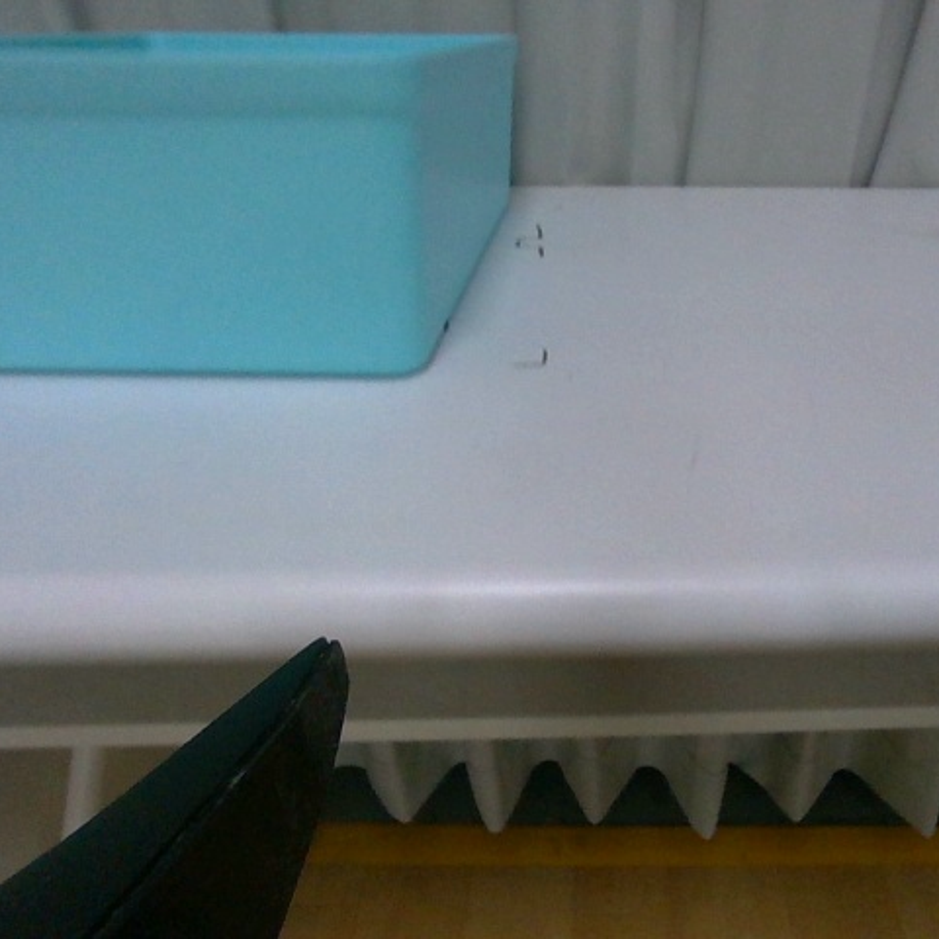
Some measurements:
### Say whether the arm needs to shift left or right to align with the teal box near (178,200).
left

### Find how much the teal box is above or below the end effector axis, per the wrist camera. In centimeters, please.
1.7 up

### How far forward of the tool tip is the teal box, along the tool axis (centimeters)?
21.5

